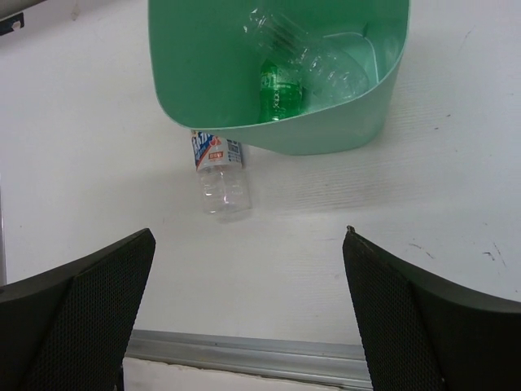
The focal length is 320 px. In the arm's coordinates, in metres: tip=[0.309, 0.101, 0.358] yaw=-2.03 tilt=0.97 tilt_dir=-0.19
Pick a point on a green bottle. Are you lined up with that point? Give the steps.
Green bottle: pixel (281, 87)
Spot straight below the gripper: (340, 218)
Gap right in the image ≈ -0.077 m
Gap up in the image ≈ 0.186 m
Image right, in the arm's axes = (cos(yaw), sin(yaw)) = (cos(-2.03), sin(-2.03)) = (-0.443, -0.896)
Image up, in the arm's axes = (-sin(yaw), cos(yaw)) = (0.896, -0.443)
Move = gap right · image right + gap up · image up = -0.077 · (-0.443, -0.896) + 0.186 · (0.896, -0.443) = (0.201, -0.013) m
Goal = tip + move = (0.309, 0.101) + (0.201, -0.013) = (0.510, 0.088) m
Distance to move = √(0.201² + (-0.013)²) = 0.201 m
Lined up (within 0.02 m)? 0.201 ≥ 0.02, so no
